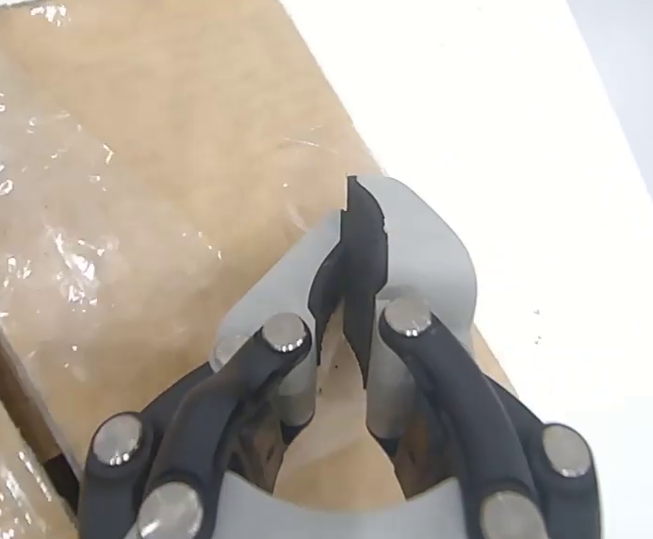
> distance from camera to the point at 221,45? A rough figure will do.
Estimated at 14 cm.
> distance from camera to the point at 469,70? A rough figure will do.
Estimated at 35 cm.
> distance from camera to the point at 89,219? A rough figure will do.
Estimated at 13 cm.
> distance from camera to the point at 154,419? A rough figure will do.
Estimated at 8 cm.
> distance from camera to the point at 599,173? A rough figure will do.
Estimated at 36 cm.
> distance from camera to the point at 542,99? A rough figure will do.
Estimated at 36 cm.
